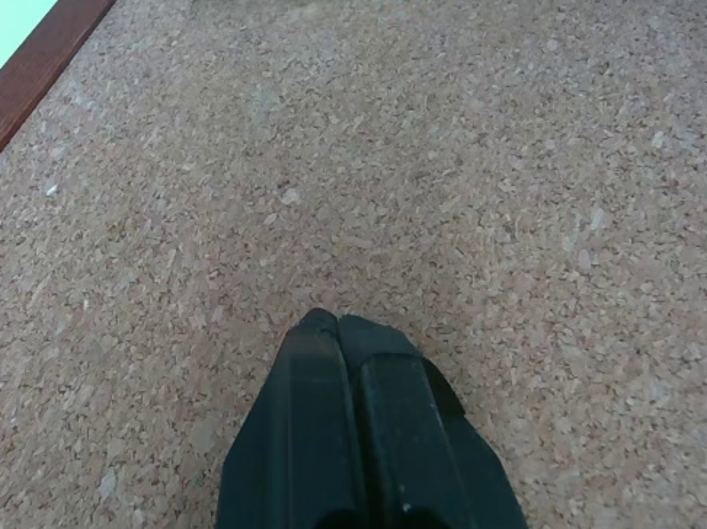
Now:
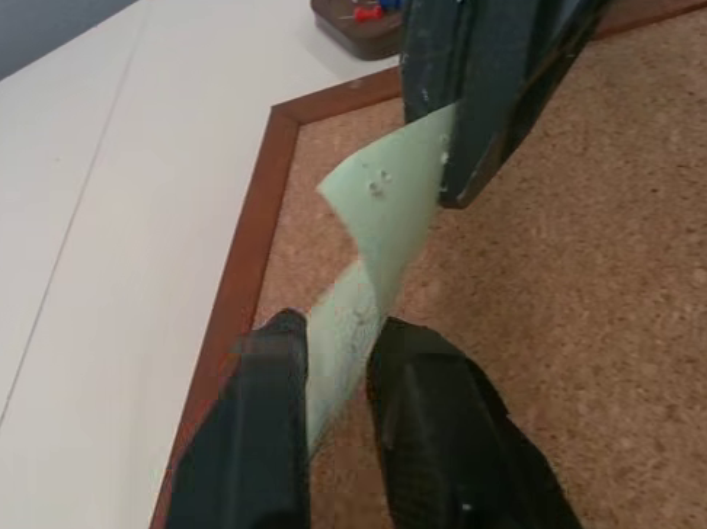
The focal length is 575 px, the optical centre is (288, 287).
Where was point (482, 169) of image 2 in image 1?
on the gripper
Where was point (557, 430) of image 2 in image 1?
[376, 136]
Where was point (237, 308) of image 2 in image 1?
out of view
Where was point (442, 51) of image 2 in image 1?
moved
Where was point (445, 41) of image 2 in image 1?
moved
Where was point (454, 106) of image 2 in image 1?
moved
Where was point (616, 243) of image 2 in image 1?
[492, 7]
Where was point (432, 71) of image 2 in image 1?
moved
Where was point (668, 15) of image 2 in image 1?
out of view
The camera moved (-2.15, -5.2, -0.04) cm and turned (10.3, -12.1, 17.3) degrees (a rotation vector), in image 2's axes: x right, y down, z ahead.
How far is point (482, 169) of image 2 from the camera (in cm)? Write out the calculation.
Same point in image 1: it moves with the camera, so can't triangulate
Depth ≈ 8.1 cm
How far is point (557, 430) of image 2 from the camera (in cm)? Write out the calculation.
Same point in image 1: (376, 136)
Lens distortion: small
Without the rotation = (376, 136) rotated by (-10.3, 12.1, -17.3) degrees = (464, 199)
Shift in y = 199 − 430 = -231 px
Pixels from centre = 199 − 287 = -88 px
Depth = (focal length × move down − pixels from centre × move ahead) ÷ shift = (575 × (-5.2) − (-88) × (-0.04)) ÷ (-231) = (-2990 − 3.52) ÷ (-231) = -2993.52 ÷ (-231) = 13.0 cm
